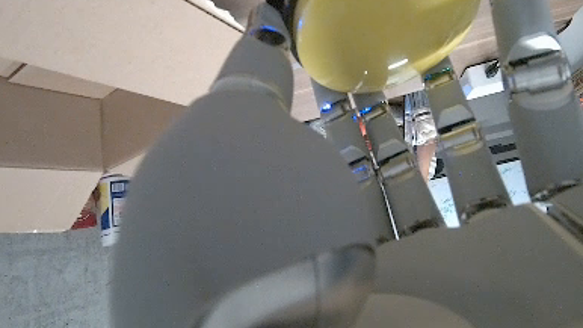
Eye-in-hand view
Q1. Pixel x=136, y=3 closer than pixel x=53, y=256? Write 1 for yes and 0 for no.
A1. 1

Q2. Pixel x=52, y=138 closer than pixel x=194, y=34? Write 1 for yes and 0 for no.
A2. 0

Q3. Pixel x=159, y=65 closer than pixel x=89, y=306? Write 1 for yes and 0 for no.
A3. 1

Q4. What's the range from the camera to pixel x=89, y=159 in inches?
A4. 18.3 in

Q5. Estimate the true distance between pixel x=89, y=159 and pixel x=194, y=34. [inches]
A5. 11.4 in

